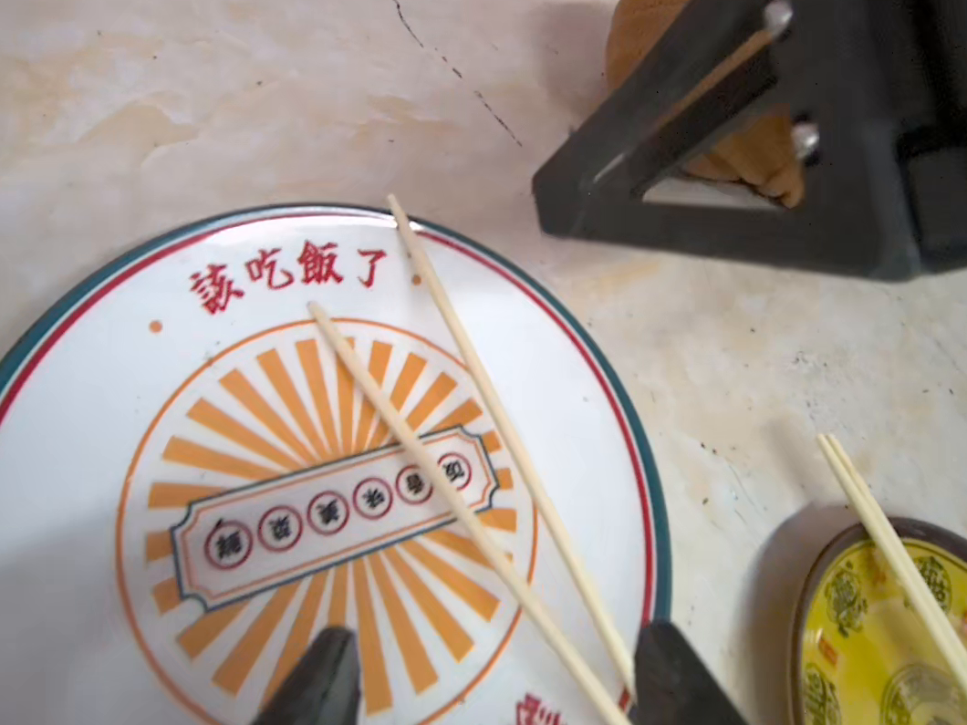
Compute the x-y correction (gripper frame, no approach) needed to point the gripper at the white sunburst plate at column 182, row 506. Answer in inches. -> Left: 3.5 inches / down: 1.6 inches
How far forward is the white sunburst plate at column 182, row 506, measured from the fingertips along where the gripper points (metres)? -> 0.072 metres
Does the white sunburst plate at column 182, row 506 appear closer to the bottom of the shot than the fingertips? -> No
